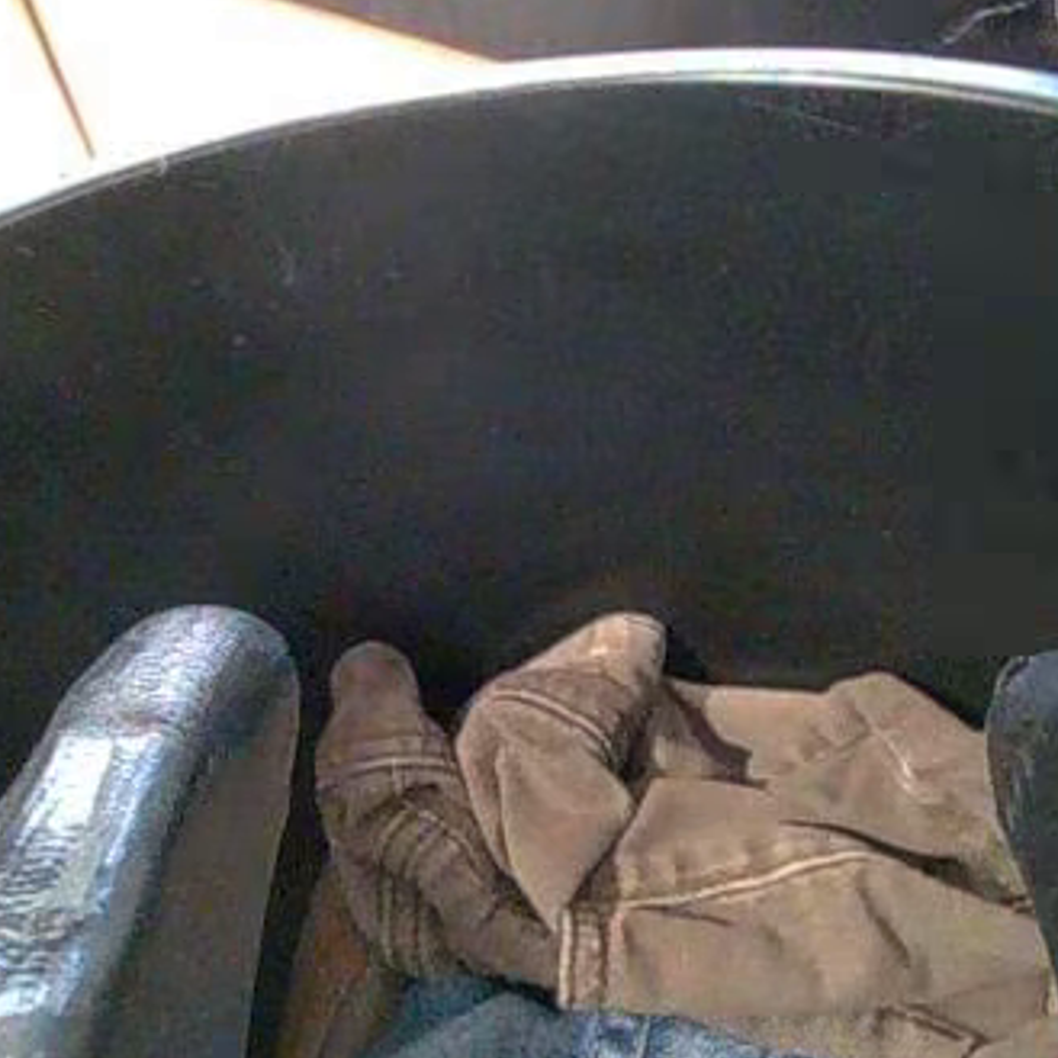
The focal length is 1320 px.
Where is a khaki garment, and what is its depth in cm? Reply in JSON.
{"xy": [783, 873], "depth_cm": 26.9}
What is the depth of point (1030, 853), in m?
0.099
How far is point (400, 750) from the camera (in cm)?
30.4
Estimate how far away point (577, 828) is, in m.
0.285
